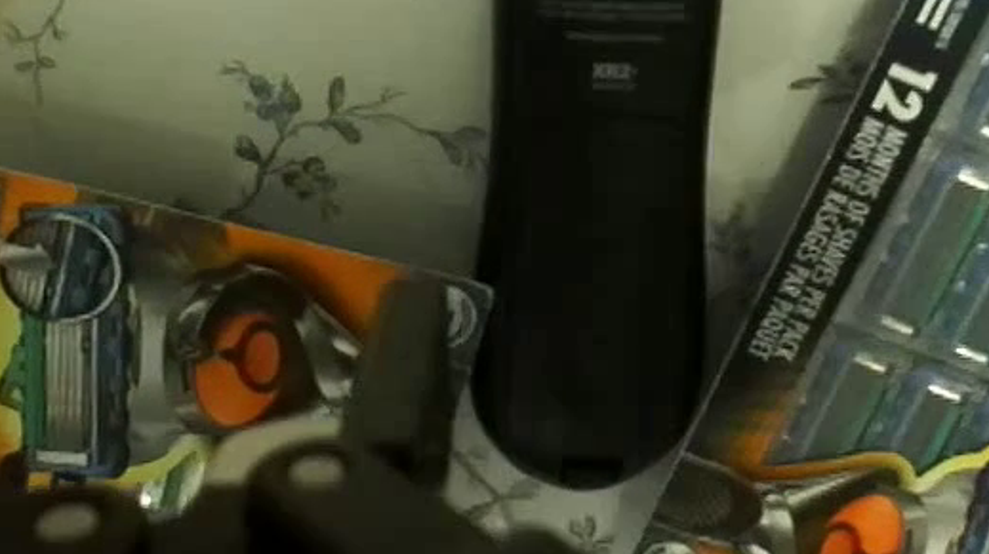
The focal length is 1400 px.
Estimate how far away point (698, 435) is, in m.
0.306
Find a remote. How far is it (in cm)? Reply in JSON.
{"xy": [616, 14], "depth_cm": 26.9}
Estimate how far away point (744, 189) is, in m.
0.312
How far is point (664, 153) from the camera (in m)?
0.283
